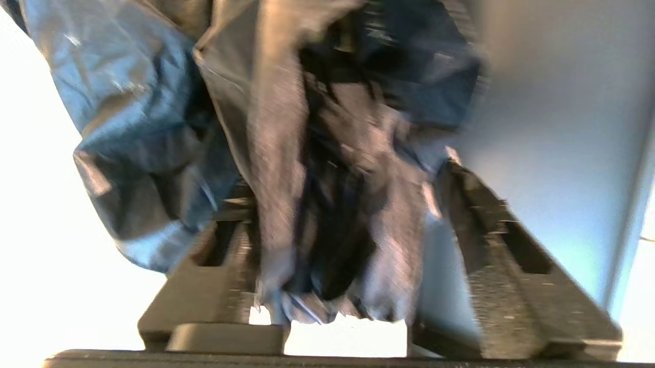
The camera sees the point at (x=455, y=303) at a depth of 44.5 centimetres.
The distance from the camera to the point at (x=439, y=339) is 46.5 centimetres.
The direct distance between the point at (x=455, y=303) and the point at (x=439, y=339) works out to 6.3 centimetres.
